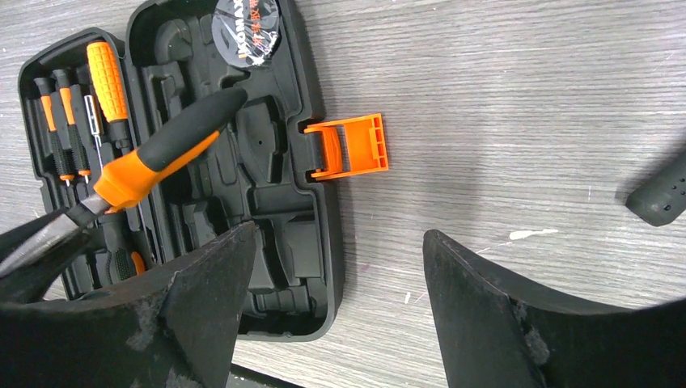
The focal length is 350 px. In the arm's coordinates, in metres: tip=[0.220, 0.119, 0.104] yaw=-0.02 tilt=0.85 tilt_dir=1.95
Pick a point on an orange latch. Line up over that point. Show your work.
Orange latch: pixel (363, 128)
Spot straight below the gripper: (396, 206)
Error right in the image ≈ -0.020 m
Error up in the image ≈ 0.051 m
Image right, in the arm's axes = (cos(yaw), sin(yaw)) = (cos(-0.02), sin(-0.02)) = (1.000, -0.020)
Image up, in the arm's axes = (-sin(yaw), cos(yaw)) = (0.020, 1.000)
Move = error right × image right + error up × image up = -0.020 × (1.000, -0.020) + 0.051 × (0.020, 1.000) = (-0.019, 0.051) m
New position = tip + move = (0.220, 0.119) + (-0.019, 0.051) = (0.201, 0.170) m
Distance to move = √((-0.019)² + 0.051²) = 0.054 m
Lined up before the move (within 0.02 m)? 0.054 ≥ 0.02, so no
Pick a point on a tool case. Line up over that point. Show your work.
Tool case: pixel (248, 182)
Spot straight below the gripper: (396, 206)
Error right in the image ≈ -0.109 m
Error up in the image ≈ 0.013 m
Image right, in the arm's axes = (cos(yaw), sin(yaw)) = (cos(-0.02), sin(-0.02)) = (1.000, -0.020)
Image up, in the arm's axes = (-sin(yaw), cos(yaw)) = (0.020, 1.000)
Move = error right × image right + error up × image up = -0.109 × (1.000, -0.020) + 0.013 × (0.020, 1.000) = (-0.109, 0.015) m
New position = tip + move = (0.220, 0.119) + (-0.109, 0.015) = (0.111, 0.134) m
Distance to move = √((-0.109)² + 0.015²) = 0.110 m
Lined up before the move (within 0.02 m)? 0.110 ≥ 0.02, so no
